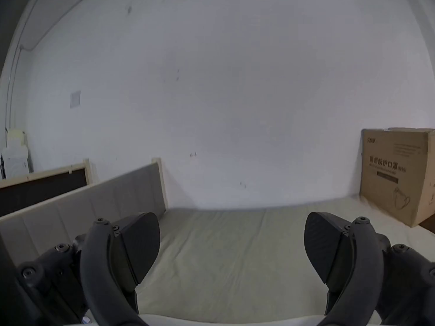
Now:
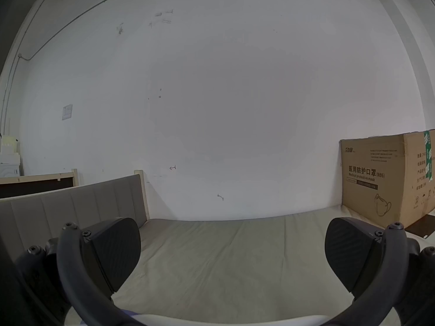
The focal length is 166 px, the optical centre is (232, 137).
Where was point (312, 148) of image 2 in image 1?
[335, 136]
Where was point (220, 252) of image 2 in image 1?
[249, 244]
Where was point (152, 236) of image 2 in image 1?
[175, 228]
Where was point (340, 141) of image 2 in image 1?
[362, 130]
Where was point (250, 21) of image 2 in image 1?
[272, 1]
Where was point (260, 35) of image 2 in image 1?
[284, 16]
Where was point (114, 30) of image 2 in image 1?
[121, 11]
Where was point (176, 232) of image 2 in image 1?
[199, 222]
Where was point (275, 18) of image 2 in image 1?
out of view
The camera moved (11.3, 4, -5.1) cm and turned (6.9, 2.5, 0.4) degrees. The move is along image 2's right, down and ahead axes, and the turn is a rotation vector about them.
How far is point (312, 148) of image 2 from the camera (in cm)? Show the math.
In image 1: (335, 136)
Lens distortion: too large to triangulate
Depth by eye ~ 111.3 cm
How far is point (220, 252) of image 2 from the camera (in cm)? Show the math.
In image 1: (249, 244)
Lens distortion: too large to triangulate
Depth by eye ~ 67.5 cm
